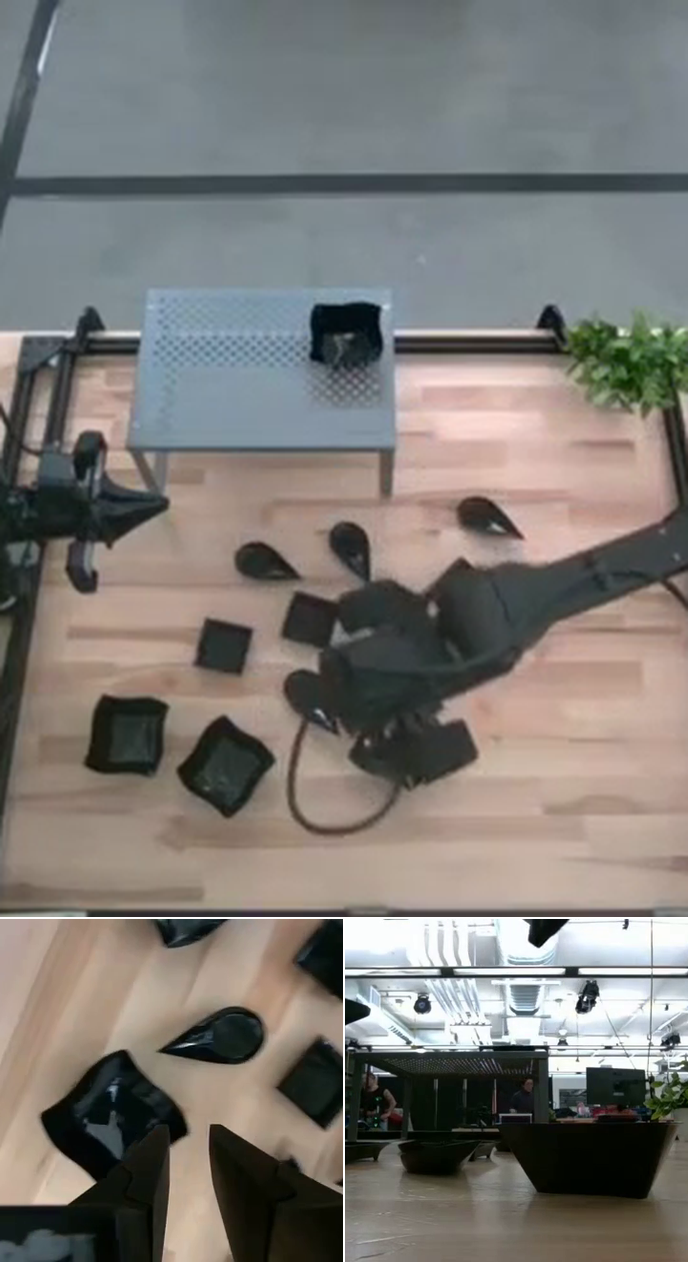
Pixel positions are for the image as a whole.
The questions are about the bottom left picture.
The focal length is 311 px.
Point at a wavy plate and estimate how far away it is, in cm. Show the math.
Position in the image: (112, 1113)
Opposite edges: (74, 1161), (153, 1086)
Size in pixels = sqrt((153 - 74)**2 + (1161 - 1086)**2) = 109 px
Physical size ~ 8.5 cm
Depth = focal length * physical size / size in pixels = 311 * 8.5 / 109 = 24.3 cm
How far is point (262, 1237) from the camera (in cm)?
6.6
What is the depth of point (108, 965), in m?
0.264
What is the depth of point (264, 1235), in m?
0.065
